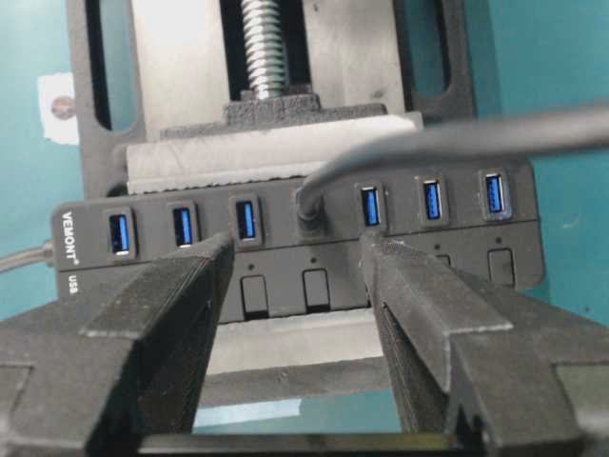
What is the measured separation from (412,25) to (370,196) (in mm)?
99

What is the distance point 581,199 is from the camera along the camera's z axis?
263 mm

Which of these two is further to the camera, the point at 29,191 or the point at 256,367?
the point at 29,191

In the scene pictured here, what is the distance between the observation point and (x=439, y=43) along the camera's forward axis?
0.27 metres

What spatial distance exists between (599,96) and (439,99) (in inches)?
2.82

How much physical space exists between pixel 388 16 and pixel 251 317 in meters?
0.12

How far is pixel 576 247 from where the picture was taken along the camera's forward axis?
262 millimetres

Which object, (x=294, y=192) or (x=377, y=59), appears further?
(x=377, y=59)

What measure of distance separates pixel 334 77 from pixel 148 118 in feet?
0.24

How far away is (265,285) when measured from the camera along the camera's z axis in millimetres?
207

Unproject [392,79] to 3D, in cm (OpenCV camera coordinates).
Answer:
(3.5, -5.9, 23.5)

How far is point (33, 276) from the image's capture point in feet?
0.86

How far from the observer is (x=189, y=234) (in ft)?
0.69

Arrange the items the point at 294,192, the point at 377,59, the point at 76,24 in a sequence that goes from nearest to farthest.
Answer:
the point at 294,192, the point at 377,59, the point at 76,24

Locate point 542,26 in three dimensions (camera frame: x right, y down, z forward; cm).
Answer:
(10.4, -9.0, 26.4)

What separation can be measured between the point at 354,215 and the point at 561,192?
0.11 metres

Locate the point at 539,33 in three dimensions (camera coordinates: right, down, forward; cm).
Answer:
(10.2, -8.6, 26.4)

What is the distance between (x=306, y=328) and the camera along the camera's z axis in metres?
0.21

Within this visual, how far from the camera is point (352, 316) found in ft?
0.68

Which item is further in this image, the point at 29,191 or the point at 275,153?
the point at 29,191

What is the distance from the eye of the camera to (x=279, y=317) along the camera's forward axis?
20.7cm

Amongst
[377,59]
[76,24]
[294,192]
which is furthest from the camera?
[76,24]

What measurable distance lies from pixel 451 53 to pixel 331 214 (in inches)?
3.86
